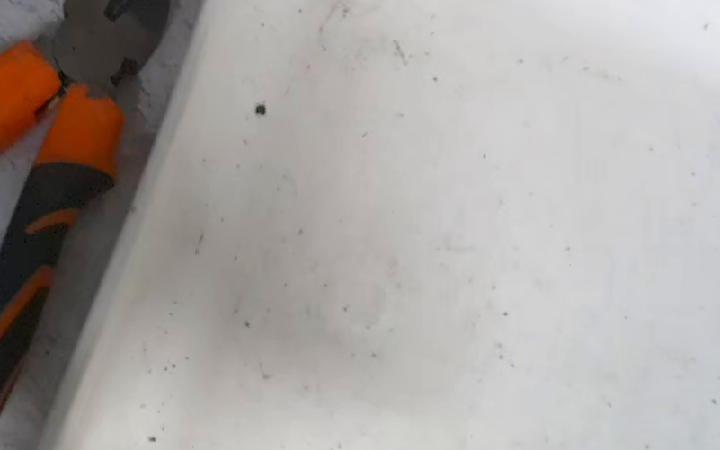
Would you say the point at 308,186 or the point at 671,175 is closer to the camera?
the point at 308,186

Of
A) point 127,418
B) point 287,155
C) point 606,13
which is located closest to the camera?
point 127,418

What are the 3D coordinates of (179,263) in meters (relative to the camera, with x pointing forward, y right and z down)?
(0.154, -0.047, 0.009)

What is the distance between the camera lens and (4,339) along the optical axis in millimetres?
118

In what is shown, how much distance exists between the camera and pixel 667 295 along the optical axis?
0.206 m

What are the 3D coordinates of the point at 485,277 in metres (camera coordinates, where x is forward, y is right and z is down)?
(0.186, 0.032, 0.014)

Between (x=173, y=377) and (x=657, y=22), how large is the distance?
0.558ft

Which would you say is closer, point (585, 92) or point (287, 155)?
point (287, 155)

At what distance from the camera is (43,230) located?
0.420ft

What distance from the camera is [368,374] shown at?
169mm

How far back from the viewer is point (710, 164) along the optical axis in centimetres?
21.9

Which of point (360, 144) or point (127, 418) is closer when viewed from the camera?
point (127, 418)

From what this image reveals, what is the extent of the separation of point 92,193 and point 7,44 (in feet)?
0.164

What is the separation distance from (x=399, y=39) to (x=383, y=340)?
0.080 m

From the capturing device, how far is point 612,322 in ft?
0.650

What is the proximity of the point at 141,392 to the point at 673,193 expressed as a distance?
0.162 m

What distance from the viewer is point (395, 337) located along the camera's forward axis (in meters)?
0.173

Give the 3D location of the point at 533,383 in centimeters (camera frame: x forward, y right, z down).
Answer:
(18.6, 4.4, 4.1)

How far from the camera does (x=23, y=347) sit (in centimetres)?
12.2

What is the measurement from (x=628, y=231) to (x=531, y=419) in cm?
5.8

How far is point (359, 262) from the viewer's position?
0.568ft

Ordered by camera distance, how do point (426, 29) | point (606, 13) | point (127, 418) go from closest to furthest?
point (127, 418) → point (426, 29) → point (606, 13)

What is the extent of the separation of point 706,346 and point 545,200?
0.060 metres
